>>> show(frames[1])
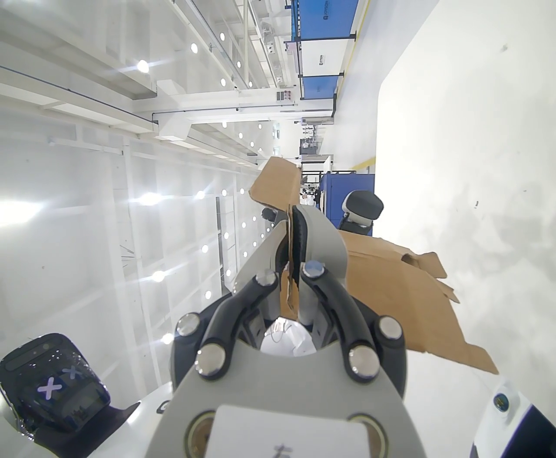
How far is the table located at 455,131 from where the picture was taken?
0.35 m
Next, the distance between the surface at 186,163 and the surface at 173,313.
3.36 m
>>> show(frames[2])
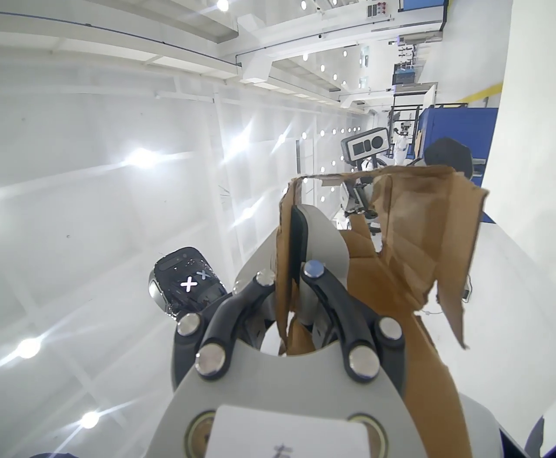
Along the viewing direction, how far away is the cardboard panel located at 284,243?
0.10 m
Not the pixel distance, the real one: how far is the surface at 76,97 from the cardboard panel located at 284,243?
3.78 m
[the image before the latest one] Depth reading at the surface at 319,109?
4.25 m
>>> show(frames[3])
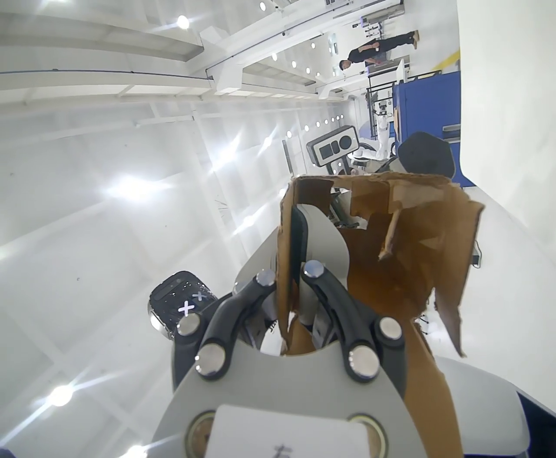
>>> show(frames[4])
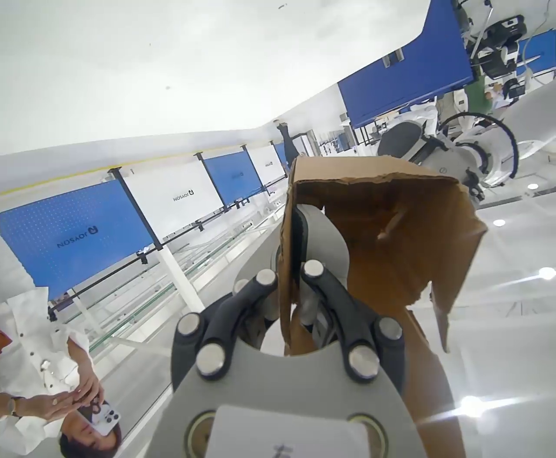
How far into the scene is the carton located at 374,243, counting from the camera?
0.19 m
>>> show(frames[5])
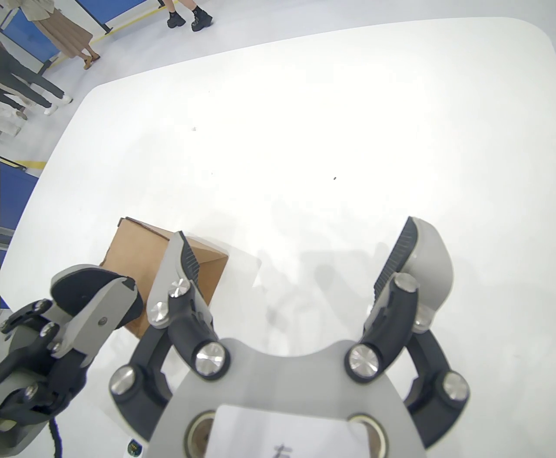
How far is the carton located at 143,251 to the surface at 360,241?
0.20 m
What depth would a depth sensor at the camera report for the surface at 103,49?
2.87 m
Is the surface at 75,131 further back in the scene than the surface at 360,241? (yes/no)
yes
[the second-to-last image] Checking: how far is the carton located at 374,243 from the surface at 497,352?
3.94 m
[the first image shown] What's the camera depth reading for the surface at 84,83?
2.74 m
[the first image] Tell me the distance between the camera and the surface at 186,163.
4.83 m
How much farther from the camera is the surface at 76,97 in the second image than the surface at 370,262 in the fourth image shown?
2.18 m
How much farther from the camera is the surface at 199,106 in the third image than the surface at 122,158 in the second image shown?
1.07 m
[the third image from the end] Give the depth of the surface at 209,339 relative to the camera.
0.06 m
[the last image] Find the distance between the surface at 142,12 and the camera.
2.74 m
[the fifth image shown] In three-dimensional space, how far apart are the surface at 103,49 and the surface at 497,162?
4.75 m
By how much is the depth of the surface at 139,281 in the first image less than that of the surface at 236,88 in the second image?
0.63 m
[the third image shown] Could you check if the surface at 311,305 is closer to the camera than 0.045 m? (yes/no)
no
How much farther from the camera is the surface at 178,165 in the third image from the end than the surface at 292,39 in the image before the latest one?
3.28 m
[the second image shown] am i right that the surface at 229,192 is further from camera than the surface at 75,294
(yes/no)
yes
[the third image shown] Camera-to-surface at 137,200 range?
3.11 m
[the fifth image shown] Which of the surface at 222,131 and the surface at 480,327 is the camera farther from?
the surface at 222,131
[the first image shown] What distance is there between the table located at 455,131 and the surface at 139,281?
4.46 m
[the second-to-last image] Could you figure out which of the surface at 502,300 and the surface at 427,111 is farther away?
the surface at 502,300
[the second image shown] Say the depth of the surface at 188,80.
3.40 m
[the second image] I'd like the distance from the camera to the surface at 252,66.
3.77 m
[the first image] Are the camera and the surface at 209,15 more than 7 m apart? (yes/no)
no
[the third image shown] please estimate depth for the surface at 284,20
3.41 m
